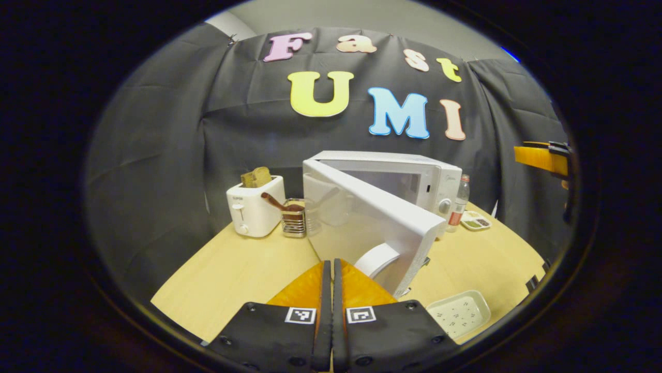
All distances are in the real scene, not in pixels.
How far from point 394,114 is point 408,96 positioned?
7.27 inches

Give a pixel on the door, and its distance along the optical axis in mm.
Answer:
[372,217], 160 mm

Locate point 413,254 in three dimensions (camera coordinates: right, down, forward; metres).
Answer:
(0.066, 0.059, 0.112)

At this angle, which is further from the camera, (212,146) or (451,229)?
(212,146)

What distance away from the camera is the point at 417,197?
0.440 meters

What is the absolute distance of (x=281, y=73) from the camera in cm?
66.6

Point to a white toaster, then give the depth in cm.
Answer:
(256, 210), 45.7 cm

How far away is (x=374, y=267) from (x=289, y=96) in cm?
90.8

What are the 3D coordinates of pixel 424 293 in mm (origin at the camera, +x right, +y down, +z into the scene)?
(210, 265, 255)

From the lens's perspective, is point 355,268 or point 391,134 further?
point 391,134

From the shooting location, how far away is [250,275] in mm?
319

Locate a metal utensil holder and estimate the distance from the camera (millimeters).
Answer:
[294, 218], 501 millimeters

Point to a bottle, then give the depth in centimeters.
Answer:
(459, 203), 44.8 centimeters

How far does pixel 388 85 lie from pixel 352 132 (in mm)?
419

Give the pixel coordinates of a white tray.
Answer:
(457, 313)

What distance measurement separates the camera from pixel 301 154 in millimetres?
826

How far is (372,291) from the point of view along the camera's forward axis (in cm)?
8.7

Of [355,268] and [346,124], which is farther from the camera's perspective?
[346,124]

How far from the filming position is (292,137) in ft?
2.597

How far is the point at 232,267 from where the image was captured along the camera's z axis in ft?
1.091

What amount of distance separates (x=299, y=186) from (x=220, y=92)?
0.796m

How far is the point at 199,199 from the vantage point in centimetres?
66.5

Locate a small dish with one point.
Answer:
(476, 220)
